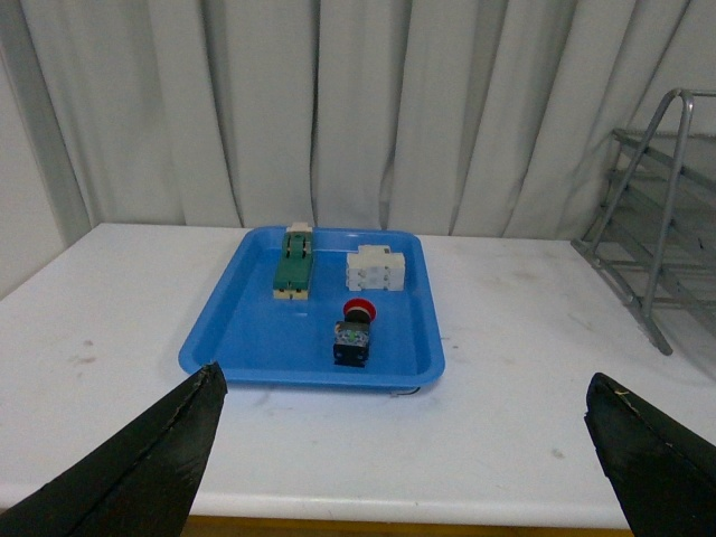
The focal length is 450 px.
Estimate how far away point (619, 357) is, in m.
0.497
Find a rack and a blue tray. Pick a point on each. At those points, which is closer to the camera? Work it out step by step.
Rack: at (640, 232), depth ≈ 60.4 cm
Blue tray: at (264, 340), depth ≈ 50.3 cm
Comparison: 50.3 < 60.4
Closer to the camera: blue tray
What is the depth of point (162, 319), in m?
0.533
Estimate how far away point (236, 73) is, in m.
0.589
